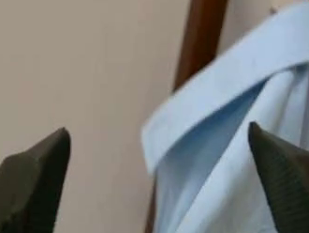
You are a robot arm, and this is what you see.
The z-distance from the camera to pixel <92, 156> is 0.505 metres.
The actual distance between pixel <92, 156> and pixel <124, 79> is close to 0.112 metres.
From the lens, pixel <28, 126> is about 0.475 metres away.
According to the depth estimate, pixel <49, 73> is 0.460 metres from the camera.
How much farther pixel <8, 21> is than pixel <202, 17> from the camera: 0.058 metres.
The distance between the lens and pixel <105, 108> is 0.488 metres.
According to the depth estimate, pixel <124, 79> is 0.481 metres from the camera.
